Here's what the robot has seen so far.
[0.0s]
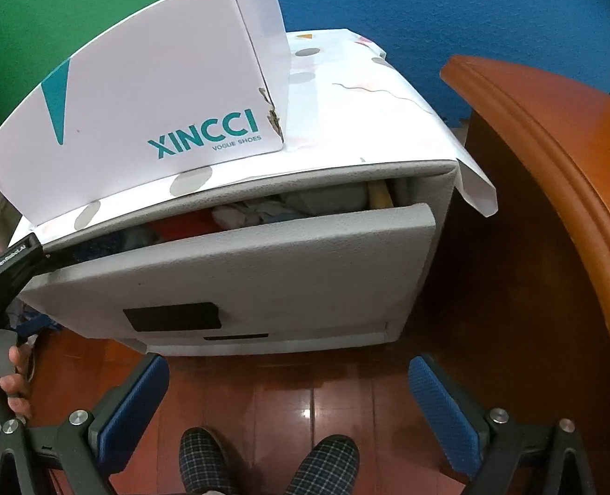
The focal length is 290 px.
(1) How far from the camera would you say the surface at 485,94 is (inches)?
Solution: approx. 6.0 inches
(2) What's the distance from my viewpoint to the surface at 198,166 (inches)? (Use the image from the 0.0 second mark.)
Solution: approx. 6.8 inches
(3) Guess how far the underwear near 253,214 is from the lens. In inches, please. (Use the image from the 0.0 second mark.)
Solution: approx. 10.4 inches
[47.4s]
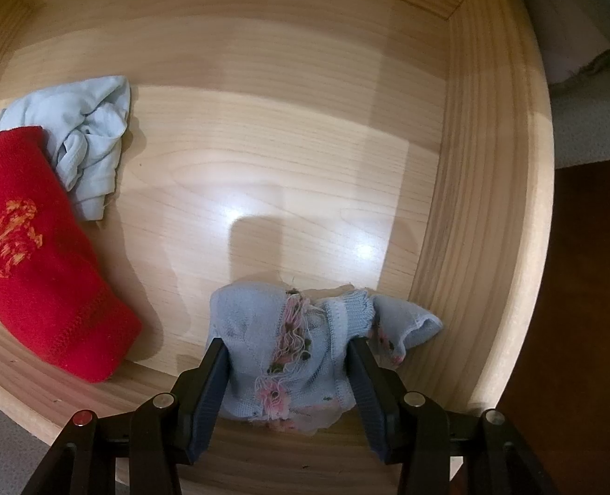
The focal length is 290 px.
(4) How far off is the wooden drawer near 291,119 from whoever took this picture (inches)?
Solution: approx. 5.2 inches
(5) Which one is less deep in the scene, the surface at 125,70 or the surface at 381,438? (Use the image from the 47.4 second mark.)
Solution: the surface at 381,438
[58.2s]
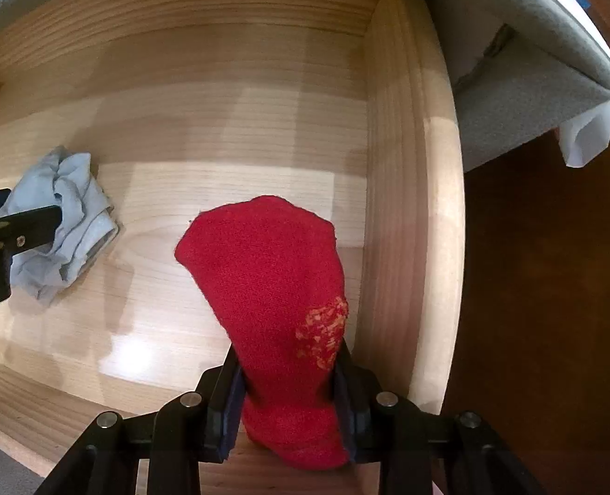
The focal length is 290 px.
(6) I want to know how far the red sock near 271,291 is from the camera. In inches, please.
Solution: approx. 3.2 inches
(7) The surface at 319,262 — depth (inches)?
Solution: approx. 3.4 inches
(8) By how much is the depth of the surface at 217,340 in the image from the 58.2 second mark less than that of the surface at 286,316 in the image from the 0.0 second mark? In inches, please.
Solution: 3.7 inches
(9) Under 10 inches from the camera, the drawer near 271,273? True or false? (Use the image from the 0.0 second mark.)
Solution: true
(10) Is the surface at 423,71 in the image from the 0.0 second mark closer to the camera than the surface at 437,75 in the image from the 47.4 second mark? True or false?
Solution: false
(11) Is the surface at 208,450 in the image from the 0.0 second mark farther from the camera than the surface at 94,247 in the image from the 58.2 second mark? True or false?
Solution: true
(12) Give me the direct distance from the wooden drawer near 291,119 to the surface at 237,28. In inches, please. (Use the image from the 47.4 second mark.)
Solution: approx. 2.8 inches
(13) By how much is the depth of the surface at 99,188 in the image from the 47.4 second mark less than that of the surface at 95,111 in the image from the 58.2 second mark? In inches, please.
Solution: 1.3 inches
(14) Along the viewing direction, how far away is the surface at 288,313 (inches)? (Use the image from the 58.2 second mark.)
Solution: approx. 3.2 inches
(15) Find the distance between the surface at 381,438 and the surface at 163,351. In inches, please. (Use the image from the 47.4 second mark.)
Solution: approx. 4.8 inches
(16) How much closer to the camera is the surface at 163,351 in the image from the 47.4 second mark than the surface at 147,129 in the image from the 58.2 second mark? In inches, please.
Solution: 0.9 inches
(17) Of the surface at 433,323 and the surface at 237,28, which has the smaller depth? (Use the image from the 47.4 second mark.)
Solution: the surface at 433,323
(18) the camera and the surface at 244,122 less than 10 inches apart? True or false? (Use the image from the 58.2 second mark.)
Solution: true
